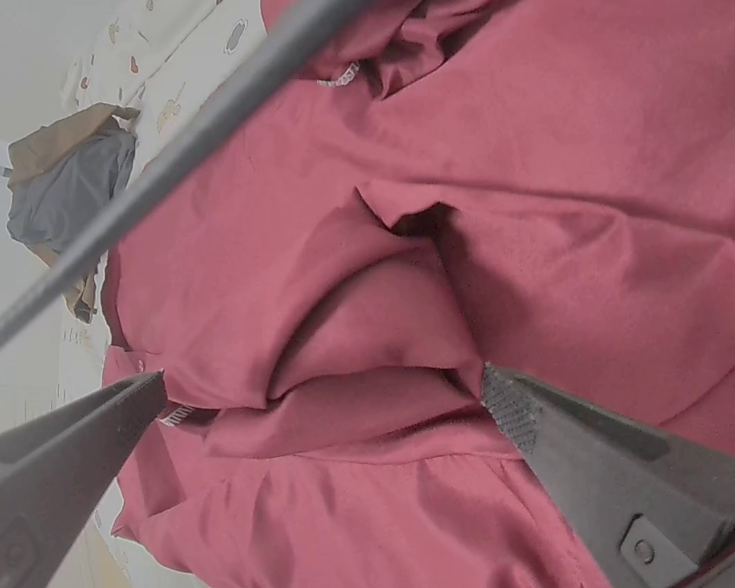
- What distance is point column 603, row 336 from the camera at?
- 102 millimeters
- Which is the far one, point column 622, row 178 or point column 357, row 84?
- point column 357, row 84
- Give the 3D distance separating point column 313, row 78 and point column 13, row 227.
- 734 millimeters
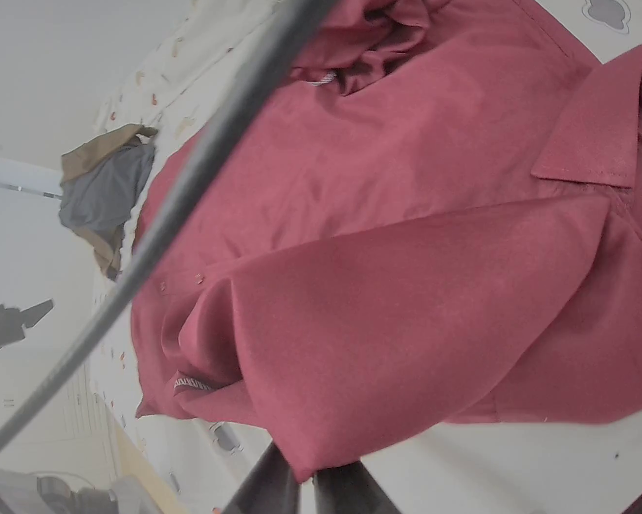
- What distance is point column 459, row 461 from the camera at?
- 108 millimeters
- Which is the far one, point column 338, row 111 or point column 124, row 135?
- point column 124, row 135
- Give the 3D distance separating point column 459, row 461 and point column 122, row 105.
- 1376 millimeters
